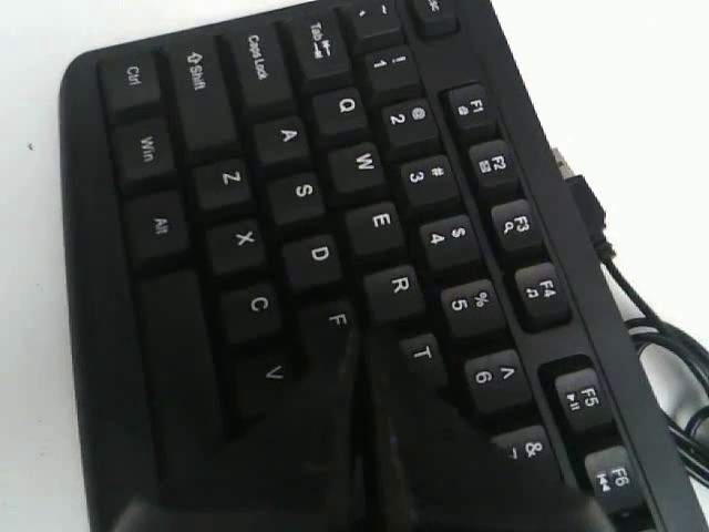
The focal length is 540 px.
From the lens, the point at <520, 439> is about 0.133 m away.
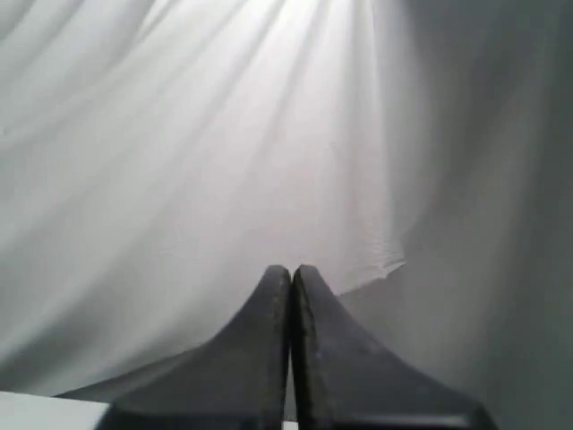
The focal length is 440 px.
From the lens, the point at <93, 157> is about 1.005 m away.
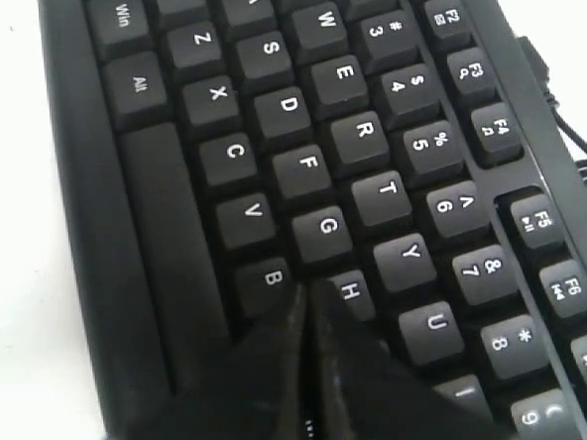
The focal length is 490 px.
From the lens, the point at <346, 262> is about 0.132 m away.
